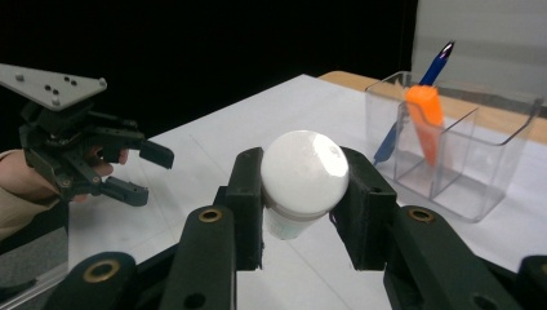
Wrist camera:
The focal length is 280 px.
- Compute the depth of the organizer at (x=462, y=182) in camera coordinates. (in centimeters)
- Depth: 24.0 cm.
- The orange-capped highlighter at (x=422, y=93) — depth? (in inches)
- Around 9.6 in.
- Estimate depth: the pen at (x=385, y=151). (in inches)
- It's about 12.0 in away.
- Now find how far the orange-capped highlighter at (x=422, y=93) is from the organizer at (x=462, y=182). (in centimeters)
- About 8.4 cm apart.
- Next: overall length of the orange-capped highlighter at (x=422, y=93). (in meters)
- Best guess, 0.069 m.
